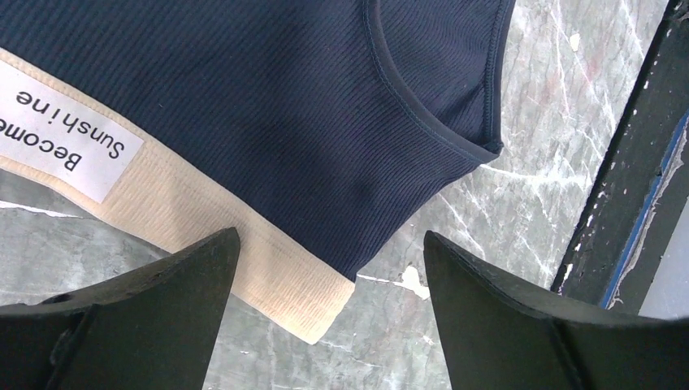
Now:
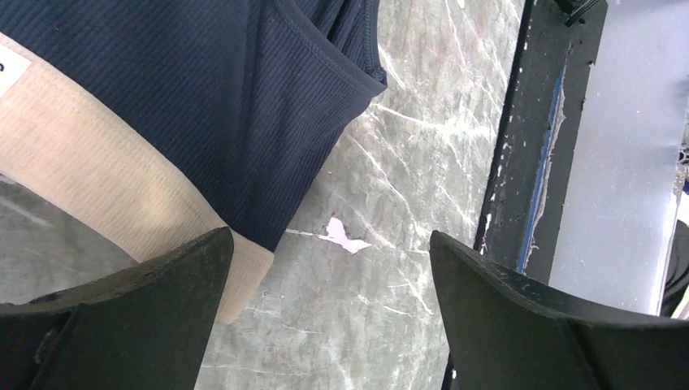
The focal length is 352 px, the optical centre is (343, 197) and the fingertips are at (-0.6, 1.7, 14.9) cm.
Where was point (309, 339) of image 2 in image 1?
[374, 371]
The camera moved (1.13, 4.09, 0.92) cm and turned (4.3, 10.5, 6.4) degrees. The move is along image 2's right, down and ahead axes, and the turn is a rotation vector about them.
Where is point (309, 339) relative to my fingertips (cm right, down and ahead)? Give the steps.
In image 1: (374, 371)
Lens distortion: small
With the camera's turn undone = (374, 371) rotated by (-4.3, -10.5, -6.4) degrees = (331, 403)
Disparity in y = 403 − 339 = 64 px
Pixels from centre = 403 − 197 = 206 px
Depth = (focal length × move down − pixels from centre × move ahead) / disparity = (352 × 4.09 − 206 × 0.92) / 64 = (1439.68 − 189.52) / 64 = 1250.16 / 64 = 19.5 cm
Right of the camera = (x − centre x) × depth / focal length = (309 − 343) × 19.5 / 352 = -1.9 cm
Down from the camera = (y − centre y) × depth / focal length = (339 − 197) × 19.5 / 352 = 7.9 cm
From the fingertips = (right, down, depth) − fingertips = (-1.9, 7.9, 19.5) − (-0.6, 1.7, 14.9) = (-1.3, 6.2, 4.6) cm
Would closing now pinch that exact spot? no
